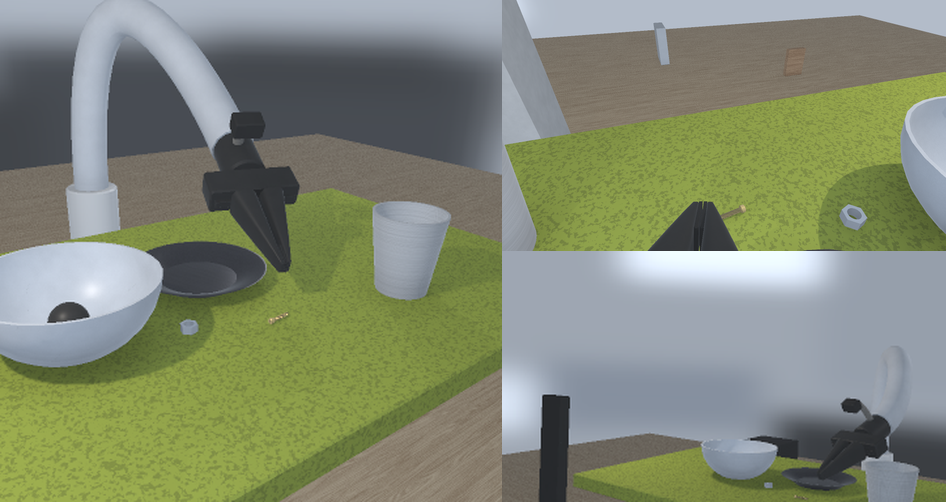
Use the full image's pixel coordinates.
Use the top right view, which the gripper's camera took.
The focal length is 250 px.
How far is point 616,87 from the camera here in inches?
94.65

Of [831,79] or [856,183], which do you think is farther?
[831,79]

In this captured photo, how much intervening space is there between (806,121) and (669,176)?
185 millimetres

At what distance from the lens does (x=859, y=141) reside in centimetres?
29.1

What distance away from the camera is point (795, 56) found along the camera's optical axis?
8.366 ft

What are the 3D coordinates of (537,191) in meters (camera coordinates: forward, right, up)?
(0.228, -0.167, -0.059)

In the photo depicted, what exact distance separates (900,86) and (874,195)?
0.28 metres

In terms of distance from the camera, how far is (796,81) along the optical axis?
2545 millimetres

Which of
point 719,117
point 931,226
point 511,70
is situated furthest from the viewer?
point 511,70

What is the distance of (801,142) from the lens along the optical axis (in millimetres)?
289

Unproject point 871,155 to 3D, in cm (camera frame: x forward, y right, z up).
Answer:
(27.1, 15.7, -3.2)

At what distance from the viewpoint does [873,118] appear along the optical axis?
1.088ft

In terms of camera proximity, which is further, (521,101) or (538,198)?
(521,101)

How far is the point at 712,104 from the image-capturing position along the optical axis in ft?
7.03

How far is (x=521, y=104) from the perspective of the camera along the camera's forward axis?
0.96m

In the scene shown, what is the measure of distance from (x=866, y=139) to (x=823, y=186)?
0.10m

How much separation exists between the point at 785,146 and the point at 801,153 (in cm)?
1.9
